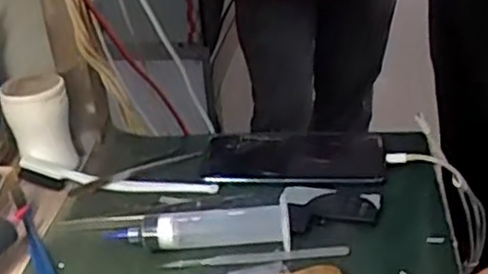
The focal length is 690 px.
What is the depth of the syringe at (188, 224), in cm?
50.1
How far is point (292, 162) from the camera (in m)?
0.59
